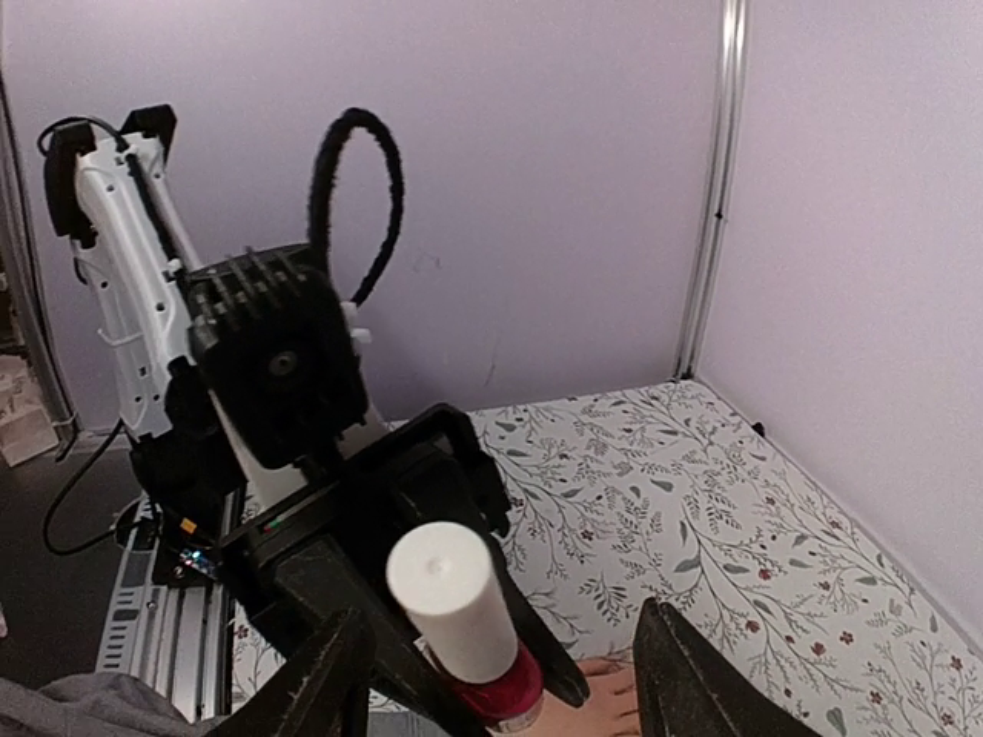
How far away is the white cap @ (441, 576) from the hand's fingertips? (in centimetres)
roughly 3.5 cm
